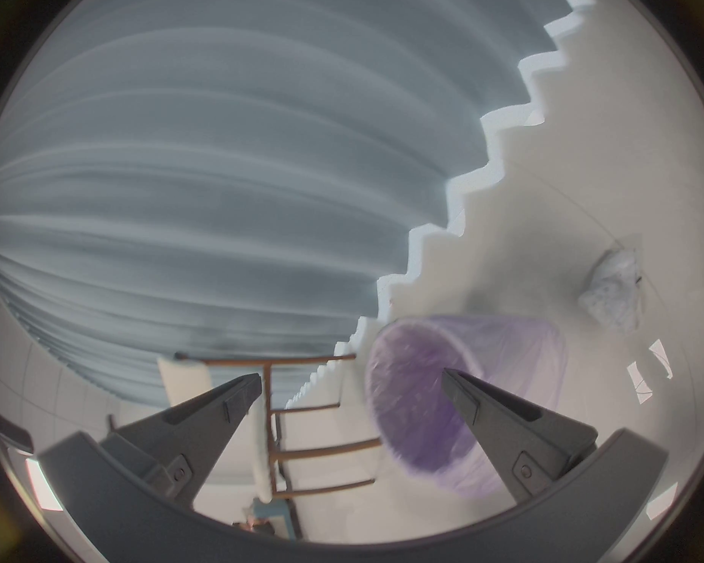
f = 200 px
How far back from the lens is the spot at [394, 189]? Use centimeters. 37.4
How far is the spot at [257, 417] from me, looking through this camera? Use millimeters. 425
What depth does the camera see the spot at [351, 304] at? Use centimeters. 64.8
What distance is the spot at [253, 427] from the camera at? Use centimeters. 39.5
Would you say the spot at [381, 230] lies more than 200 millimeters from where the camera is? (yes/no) Yes
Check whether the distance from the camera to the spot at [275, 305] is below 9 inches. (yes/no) No
